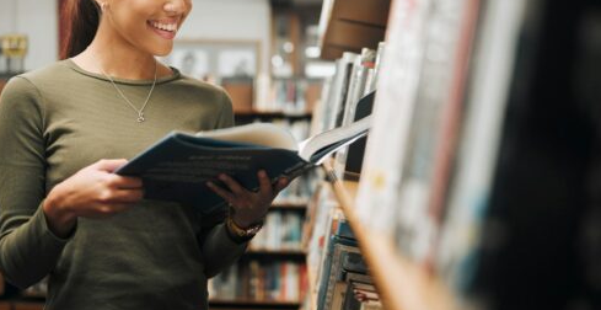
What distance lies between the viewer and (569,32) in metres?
0.32

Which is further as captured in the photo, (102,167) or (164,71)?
(164,71)

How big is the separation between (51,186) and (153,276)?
0.80 ft

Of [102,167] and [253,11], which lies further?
[253,11]

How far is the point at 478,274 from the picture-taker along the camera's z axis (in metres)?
0.33

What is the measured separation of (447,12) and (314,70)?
7949mm

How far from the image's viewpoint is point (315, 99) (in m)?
5.13

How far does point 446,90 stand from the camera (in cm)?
42

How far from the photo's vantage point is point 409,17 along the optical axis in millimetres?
545

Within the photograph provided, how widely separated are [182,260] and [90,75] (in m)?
0.39

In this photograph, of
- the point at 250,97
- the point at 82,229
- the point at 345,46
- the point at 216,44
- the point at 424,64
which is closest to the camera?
the point at 424,64

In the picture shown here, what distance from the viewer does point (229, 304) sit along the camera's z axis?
198 inches

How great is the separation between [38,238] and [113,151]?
21cm

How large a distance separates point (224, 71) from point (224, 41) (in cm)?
35

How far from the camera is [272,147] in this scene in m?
0.91

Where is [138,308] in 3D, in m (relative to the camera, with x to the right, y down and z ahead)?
(-0.29, 0.27, 1.23)

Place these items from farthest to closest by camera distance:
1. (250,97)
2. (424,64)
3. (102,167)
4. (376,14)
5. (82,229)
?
1. (250,97)
2. (376,14)
3. (82,229)
4. (102,167)
5. (424,64)

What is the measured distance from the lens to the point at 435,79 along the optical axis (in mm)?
449

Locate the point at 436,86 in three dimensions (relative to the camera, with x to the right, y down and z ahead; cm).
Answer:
(9, -4, 44)

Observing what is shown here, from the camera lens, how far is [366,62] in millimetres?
1457

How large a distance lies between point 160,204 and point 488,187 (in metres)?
1.00

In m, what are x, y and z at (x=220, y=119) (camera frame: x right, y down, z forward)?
(-0.16, -0.07, 1.42)

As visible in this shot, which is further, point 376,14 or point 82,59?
point 376,14
